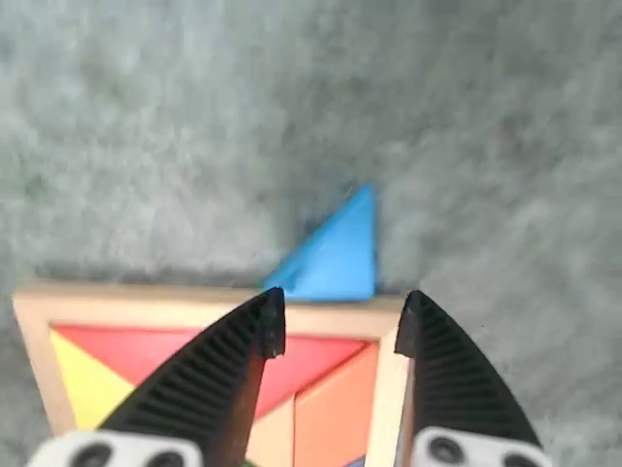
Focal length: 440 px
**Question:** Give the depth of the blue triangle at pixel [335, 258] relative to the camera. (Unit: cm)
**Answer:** About 12.6 cm

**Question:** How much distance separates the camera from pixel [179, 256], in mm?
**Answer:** About 136 mm

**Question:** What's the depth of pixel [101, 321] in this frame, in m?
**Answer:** About 0.135 m

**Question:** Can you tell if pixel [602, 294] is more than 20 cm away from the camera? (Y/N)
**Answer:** N

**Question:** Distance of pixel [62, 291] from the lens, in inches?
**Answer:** About 5.4 in

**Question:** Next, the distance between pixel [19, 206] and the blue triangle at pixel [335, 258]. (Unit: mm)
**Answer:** About 96 mm

